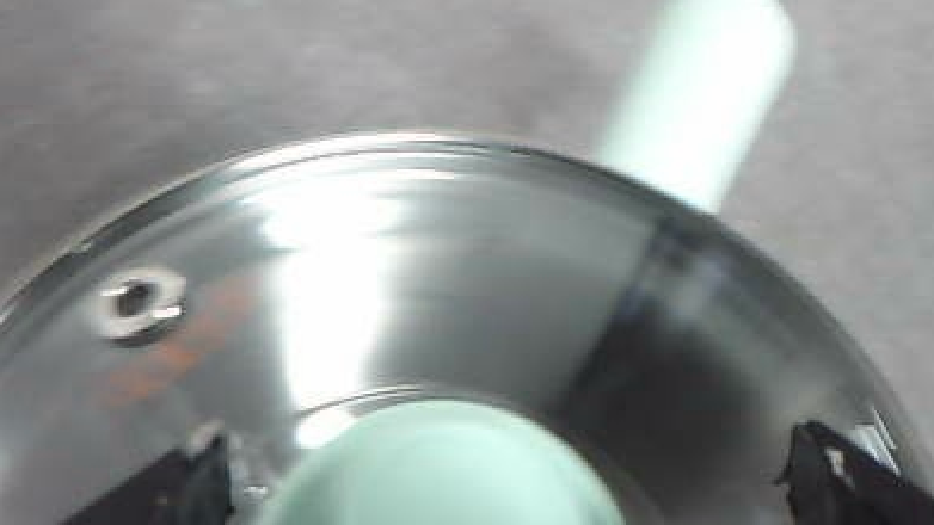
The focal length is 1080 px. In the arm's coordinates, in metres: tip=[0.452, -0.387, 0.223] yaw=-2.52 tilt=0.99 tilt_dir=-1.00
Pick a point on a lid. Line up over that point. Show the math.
Lid: at (309, 285)
Where the gripper would land: (517, 469)
Offset right in the image ~ -0.032 m
Offset up in the image ~ 0.045 m
Image right, in the arm's axes = (cos(yaw), sin(yaw)) = (cos(-2.52), sin(-2.52)) = (-0.813, -0.582)
Image up, in the arm's axes = (-sin(yaw), cos(yaw)) = (0.582, -0.813)
Move = offset right * image right + offset up * image up = -0.032 * (-0.813, -0.582) + 0.045 * (0.582, -0.813) = (0.052, -0.018) m
Target = tip + move = (0.452, -0.387) + (0.052, -0.018) = (0.504, -0.405) m
Distance to move = sqrt(0.052**2 + (-0.018)**2) = 0.055 m
Lined up before the move (within 0.02 m)? 0.055 >= 0.02, so no
